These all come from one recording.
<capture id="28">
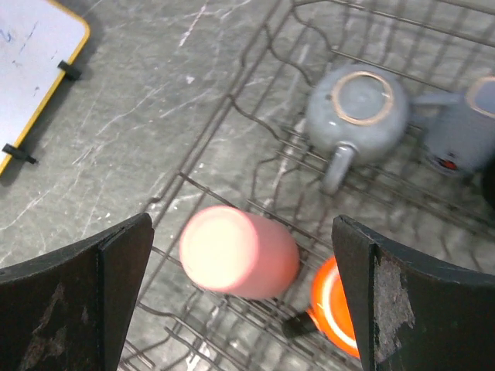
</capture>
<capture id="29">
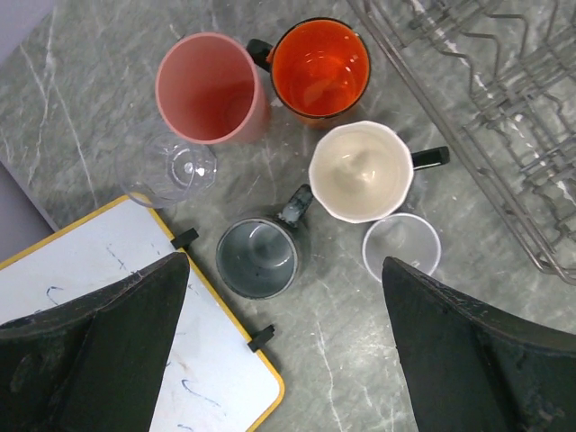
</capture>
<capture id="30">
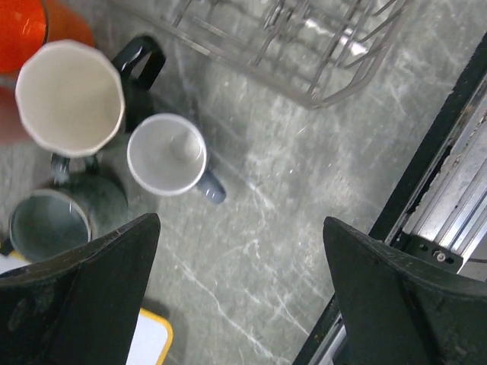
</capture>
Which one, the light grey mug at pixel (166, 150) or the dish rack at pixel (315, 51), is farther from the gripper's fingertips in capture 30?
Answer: the dish rack
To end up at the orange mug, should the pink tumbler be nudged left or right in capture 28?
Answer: right
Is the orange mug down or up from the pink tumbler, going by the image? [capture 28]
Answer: down
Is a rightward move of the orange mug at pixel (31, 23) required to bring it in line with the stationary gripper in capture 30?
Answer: yes
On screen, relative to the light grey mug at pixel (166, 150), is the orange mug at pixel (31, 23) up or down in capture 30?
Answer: up
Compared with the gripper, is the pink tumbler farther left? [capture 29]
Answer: yes
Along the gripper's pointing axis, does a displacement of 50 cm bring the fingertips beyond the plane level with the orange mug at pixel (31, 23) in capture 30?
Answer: yes
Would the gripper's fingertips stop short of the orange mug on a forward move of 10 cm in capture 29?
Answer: yes
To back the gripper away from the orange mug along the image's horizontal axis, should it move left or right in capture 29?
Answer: left
